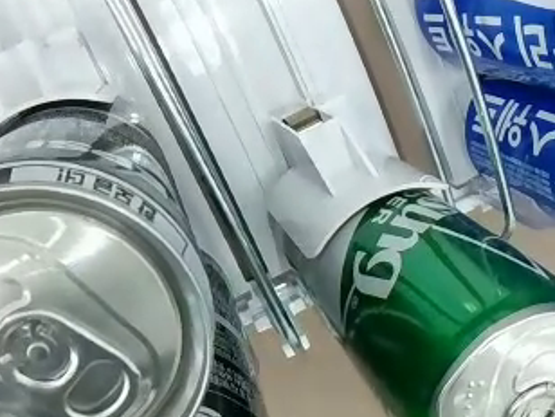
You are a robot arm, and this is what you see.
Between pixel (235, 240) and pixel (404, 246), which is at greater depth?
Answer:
pixel (235, 240)
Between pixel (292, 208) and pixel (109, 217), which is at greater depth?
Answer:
pixel (292, 208)
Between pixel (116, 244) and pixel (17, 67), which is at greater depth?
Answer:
pixel (17, 67)
